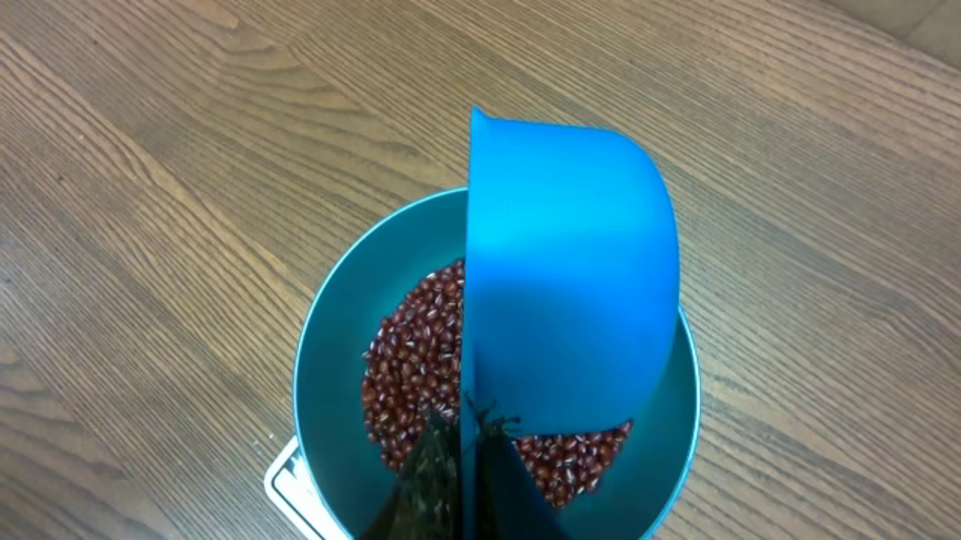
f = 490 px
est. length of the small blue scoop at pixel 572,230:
0.07 metres
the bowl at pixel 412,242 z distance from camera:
0.24 metres
